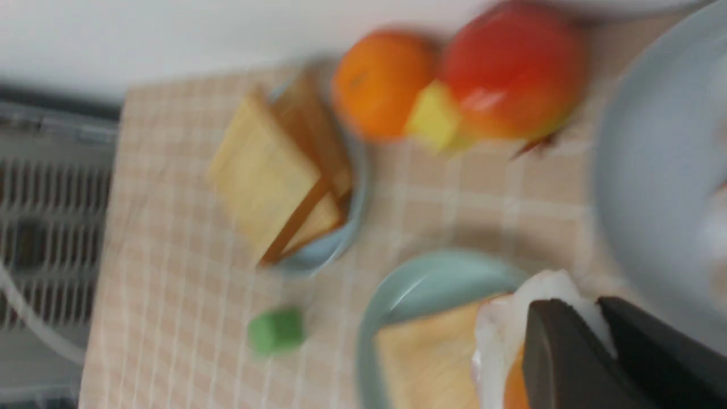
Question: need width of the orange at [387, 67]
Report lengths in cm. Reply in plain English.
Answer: 5.7cm

